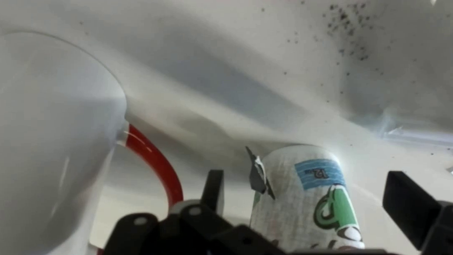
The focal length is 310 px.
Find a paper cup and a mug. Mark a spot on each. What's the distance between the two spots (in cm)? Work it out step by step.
Paper cup: pixel (297, 204), depth ≈ 17.5 cm
Mug: pixel (48, 146), depth ≈ 12.0 cm
Offset across the image ≈ 11.2 cm
Depth offset = 17.5 - 12.0 = 5.5 cm
Total distance = √(offset across the image² + depth offset²) = √(11.2² + 5.5²) = 12.5 cm
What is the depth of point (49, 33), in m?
0.148
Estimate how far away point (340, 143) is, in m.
0.201
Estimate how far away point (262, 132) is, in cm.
19.7
